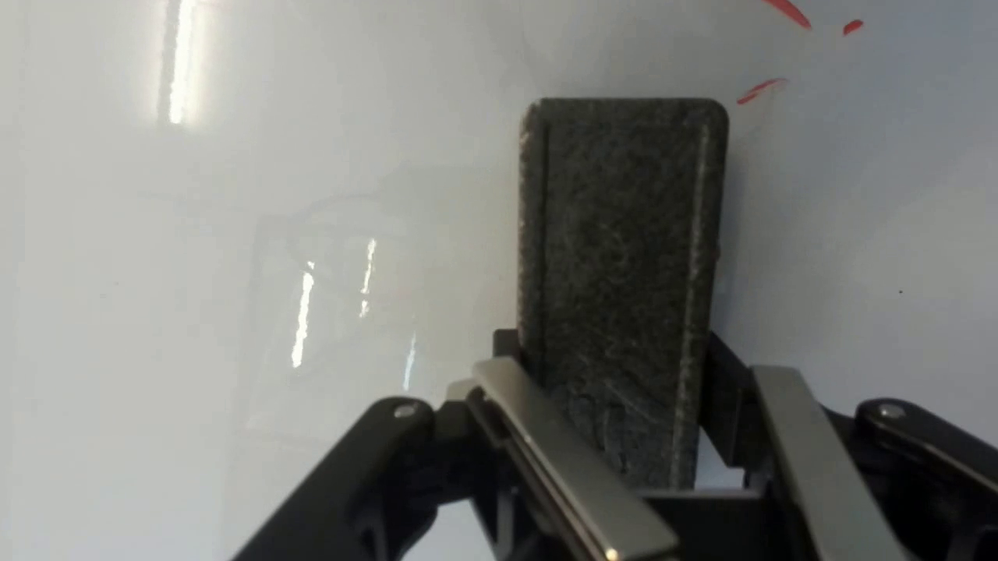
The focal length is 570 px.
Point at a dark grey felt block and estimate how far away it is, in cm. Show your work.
Location: (621, 157)
Edges: (518, 279), (710, 296)
Span in the image = √((710 - 518)² + (296 - 279)²) = 193 px
Real span ≈ 4.9 cm
Depth = focal length · real span / span in the image = 570 · 4.9 / 193 = 14.5 cm
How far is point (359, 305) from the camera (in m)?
0.18
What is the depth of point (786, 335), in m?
0.18
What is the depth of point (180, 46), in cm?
16.6
